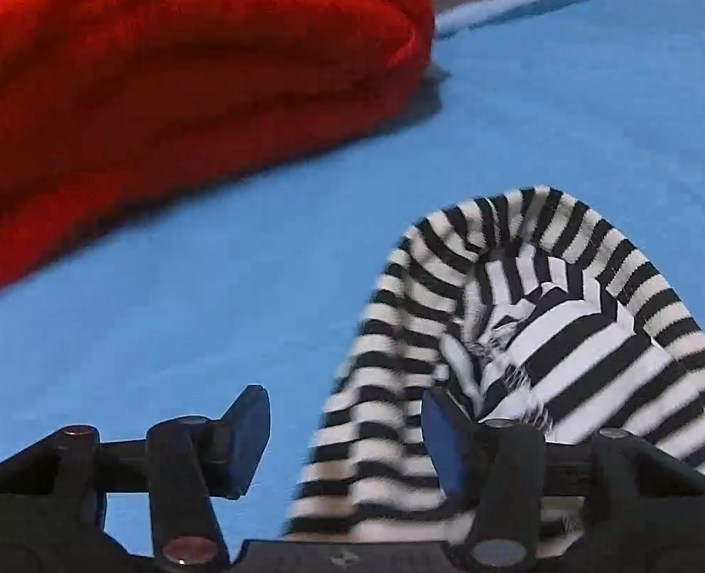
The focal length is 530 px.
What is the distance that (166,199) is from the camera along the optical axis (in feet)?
1.36

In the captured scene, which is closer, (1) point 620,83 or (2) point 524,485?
(2) point 524,485

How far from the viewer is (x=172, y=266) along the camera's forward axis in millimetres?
354

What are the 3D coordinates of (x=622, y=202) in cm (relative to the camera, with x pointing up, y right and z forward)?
(4.9, 16.0, 28.1)

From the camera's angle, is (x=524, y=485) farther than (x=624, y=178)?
No

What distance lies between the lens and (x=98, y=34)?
0.858 ft

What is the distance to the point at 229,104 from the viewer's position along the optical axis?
333 millimetres

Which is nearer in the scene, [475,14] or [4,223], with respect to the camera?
[4,223]

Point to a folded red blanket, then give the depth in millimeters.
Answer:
(116,81), 290 millimeters

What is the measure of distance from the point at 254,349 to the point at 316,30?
19.8 centimetres

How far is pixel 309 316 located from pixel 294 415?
62mm

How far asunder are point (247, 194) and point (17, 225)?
7.41 inches

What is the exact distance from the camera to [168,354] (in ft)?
0.97

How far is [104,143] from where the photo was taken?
32.5 centimetres

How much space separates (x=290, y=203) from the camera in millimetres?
366

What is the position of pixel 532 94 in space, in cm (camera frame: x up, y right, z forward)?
(15.3, 14.4, 38.5)

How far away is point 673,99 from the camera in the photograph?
33.7cm
